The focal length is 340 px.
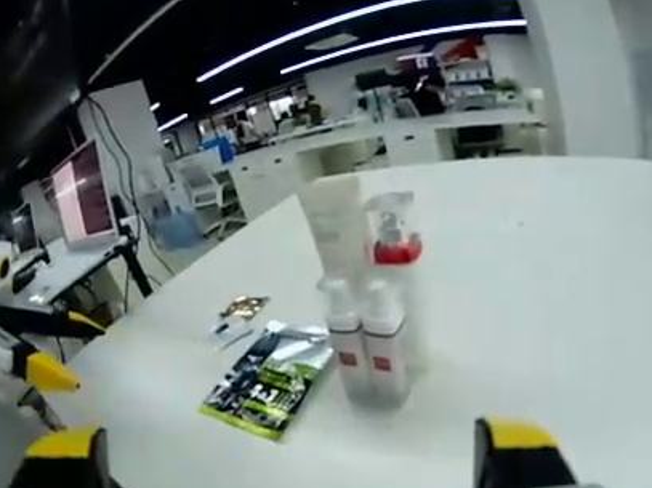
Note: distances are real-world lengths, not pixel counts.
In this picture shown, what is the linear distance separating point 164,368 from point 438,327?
1.170 feet

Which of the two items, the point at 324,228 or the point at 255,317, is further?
the point at 255,317

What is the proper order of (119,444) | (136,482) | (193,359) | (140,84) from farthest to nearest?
(140,84), (193,359), (119,444), (136,482)

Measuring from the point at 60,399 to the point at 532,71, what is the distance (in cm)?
602.1

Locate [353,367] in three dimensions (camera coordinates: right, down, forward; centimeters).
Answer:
(2.4, 10.3, 26.9)

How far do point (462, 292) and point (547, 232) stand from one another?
22.8 cm

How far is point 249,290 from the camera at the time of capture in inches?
21.93

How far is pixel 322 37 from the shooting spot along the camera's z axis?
488.8cm

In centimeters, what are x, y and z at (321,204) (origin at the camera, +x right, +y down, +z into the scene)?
(-0.4, -3.4, 28.0)

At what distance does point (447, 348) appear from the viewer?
31.7 cm

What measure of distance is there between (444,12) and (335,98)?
2.518 m

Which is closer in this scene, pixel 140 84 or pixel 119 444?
pixel 119 444

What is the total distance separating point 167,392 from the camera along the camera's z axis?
346 millimetres

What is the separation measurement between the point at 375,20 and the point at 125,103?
4.176 m

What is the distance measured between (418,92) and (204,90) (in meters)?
3.722

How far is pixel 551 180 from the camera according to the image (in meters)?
0.703

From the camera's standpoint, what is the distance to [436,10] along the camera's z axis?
431.9 centimetres

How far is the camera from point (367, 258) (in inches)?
11.15

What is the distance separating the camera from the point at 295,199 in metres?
1.099

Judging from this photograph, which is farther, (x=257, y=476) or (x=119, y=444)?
(x=119, y=444)

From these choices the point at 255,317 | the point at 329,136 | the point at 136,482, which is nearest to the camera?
the point at 136,482

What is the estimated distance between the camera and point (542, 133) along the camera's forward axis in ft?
8.000

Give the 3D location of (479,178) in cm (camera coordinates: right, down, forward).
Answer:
(41.6, -18.3, 82.9)
